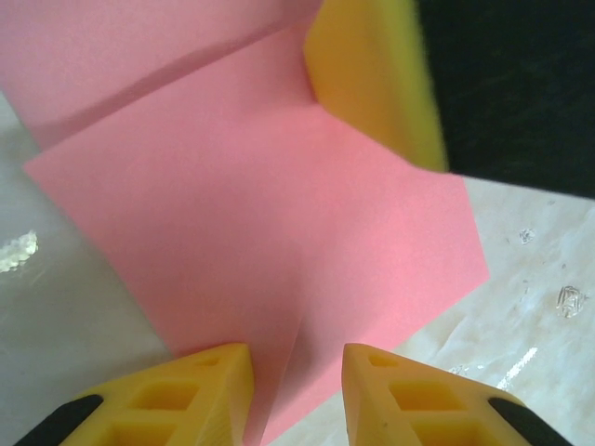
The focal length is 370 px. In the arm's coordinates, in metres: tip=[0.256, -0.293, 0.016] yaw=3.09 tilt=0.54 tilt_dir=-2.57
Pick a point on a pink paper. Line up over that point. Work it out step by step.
Pink paper: pixel (244, 213)
Going straight down, the gripper lands at: (286, 351)
Offset right in the image ≈ -0.011 m
Offset up in the image ≈ 0.037 m
Image right, in the arm's axes = (cos(yaw), sin(yaw)) = (cos(3.09), sin(3.09)) = (-0.999, 0.052)
Image up, in the arm's axes = (-sin(yaw), cos(yaw)) = (-0.052, -0.999)
Move = offset right · image right + offset up · image up = -0.011 · (-0.999, 0.052) + 0.037 · (-0.052, -0.999) = (0.009, -0.038) m
Target = tip + move = (0.256, -0.293) + (0.009, -0.038) = (0.265, -0.331) m
Length of the move = √(0.009² + (-0.038)²) = 0.039 m
Lined up already (within 0.02 m)? 0.039 ≥ 0.02, so no
